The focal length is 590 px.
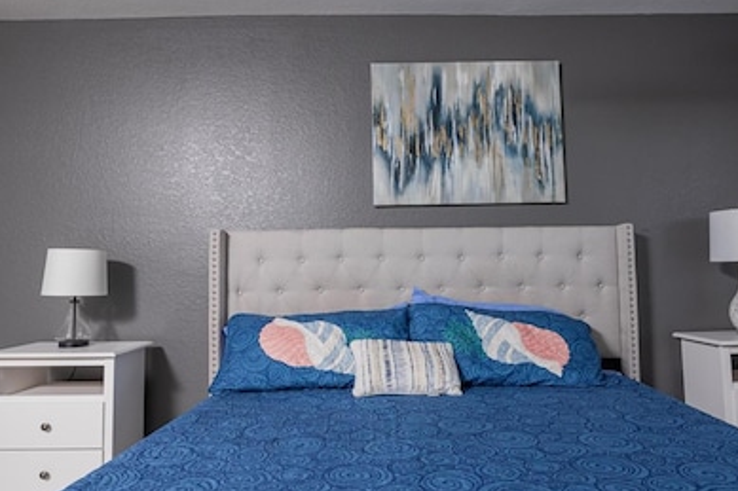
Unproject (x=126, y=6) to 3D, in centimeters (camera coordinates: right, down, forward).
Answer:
(-118, -117, 291)

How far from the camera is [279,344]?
2.37 m

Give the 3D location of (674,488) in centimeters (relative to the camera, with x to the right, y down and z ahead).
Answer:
(60, 47, 114)

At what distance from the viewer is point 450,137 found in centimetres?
293

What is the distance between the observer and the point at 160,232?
9.77 ft

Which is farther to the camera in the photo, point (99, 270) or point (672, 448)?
point (99, 270)

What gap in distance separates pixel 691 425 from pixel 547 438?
429 millimetres

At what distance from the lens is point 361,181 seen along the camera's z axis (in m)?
2.95

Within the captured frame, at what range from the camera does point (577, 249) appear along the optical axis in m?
2.80

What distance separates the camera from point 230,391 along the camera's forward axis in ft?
7.55

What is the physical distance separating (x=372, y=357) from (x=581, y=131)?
163cm

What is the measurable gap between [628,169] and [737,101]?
0.67 metres

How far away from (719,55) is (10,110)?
11.9 feet

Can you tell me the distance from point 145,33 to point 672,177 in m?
2.79

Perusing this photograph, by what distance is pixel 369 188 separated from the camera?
295 centimetres

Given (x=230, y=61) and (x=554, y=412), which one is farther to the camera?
(x=230, y=61)

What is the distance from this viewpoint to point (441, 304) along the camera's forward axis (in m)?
2.55

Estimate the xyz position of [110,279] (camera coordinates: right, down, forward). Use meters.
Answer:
(-1.27, 0.17, 2.98)

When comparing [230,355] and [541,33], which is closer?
[230,355]

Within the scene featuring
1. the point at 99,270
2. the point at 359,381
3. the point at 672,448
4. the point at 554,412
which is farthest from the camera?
the point at 99,270

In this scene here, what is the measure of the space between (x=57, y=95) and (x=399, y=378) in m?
2.27

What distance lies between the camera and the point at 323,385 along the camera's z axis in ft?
7.44

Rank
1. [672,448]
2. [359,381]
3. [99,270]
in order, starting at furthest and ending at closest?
1. [99,270]
2. [359,381]
3. [672,448]
